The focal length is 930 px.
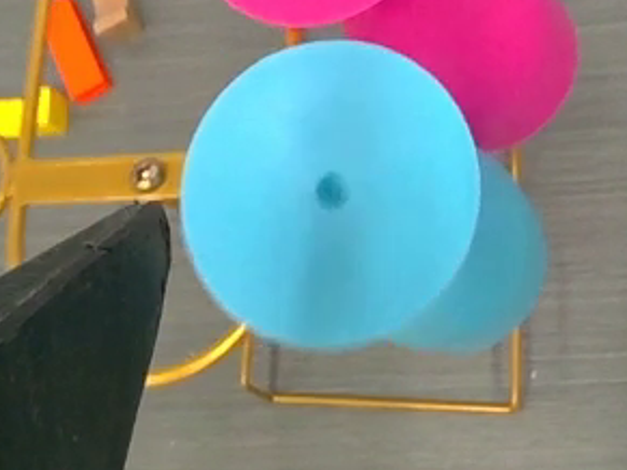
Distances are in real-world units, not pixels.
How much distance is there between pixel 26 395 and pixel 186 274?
1.653 feet

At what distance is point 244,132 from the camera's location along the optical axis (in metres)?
0.235

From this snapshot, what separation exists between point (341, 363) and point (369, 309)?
0.354 meters

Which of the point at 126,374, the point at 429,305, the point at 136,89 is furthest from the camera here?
the point at 136,89

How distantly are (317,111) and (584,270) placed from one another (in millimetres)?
349

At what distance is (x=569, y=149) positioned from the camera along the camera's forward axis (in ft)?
1.806

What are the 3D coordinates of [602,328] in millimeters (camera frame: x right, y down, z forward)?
(167, 54, 529)

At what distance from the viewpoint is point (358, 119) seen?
0.744 ft

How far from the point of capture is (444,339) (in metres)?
0.325

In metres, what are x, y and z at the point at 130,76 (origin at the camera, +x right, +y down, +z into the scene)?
(-0.122, -0.108, 0.642)

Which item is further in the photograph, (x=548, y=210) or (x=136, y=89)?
(x=136, y=89)

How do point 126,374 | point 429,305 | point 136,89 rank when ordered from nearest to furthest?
point 126,374
point 429,305
point 136,89

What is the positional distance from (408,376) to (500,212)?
27.0 centimetres

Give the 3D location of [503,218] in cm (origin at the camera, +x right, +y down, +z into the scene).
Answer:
(6.3, -0.5, 30.6)

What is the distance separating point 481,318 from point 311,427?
0.880 ft

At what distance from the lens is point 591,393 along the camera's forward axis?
0.526 m

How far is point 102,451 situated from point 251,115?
121mm

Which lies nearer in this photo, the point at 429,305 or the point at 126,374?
the point at 126,374

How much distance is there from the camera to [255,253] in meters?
0.231

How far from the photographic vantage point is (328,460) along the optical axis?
562 millimetres

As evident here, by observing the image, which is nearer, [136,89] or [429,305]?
[429,305]

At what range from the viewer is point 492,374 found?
543mm

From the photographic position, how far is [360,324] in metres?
0.220
